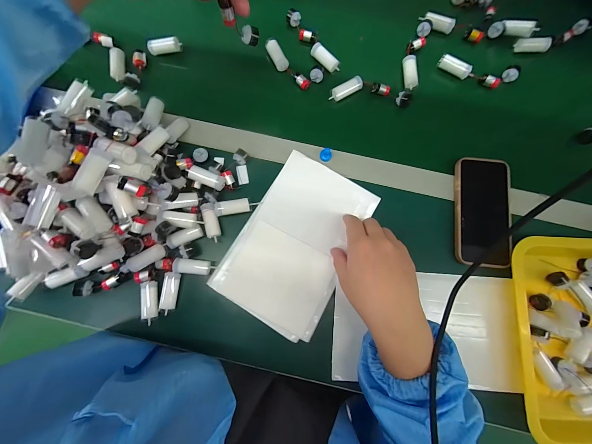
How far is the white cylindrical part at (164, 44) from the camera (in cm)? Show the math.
Edge pixels: (147, 48), (181, 43)
Actual size ≈ 5.7 cm
Size in the image = √((181 − 147)² + (48 − 43)²) = 34 px
Focal length ≈ 250 px
Distance = focal length × actual size / size in the image = 250 × 5.7 / 34 = 41.9 cm
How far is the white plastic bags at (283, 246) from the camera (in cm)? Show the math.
Edge pixels: (339, 173), (255, 317)
Actual size ≈ 24.5 cm
Size in the image = √((339 − 255)² + (317 − 173)²) = 167 px
Distance = focal length × actual size / size in the image = 250 × 24.5 / 167 = 36.7 cm
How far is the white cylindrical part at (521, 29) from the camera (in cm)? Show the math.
Edge pixels: (504, 27), (539, 29)
Actual size ≈ 5.8 cm
Size in the image = √((539 − 504)² + (29 − 27)²) = 35 px
Distance = focal length × actual size / size in the image = 250 × 5.8 / 35 = 41.4 cm
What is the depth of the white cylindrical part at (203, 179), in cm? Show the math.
Edge pixels: (186, 169), (224, 185)
Actual size ≈ 5.9 cm
Size in the image = √((224 − 186)² + (185 − 169)²) = 41 px
Distance = focal length × actual size / size in the image = 250 × 5.9 / 41 = 36.0 cm
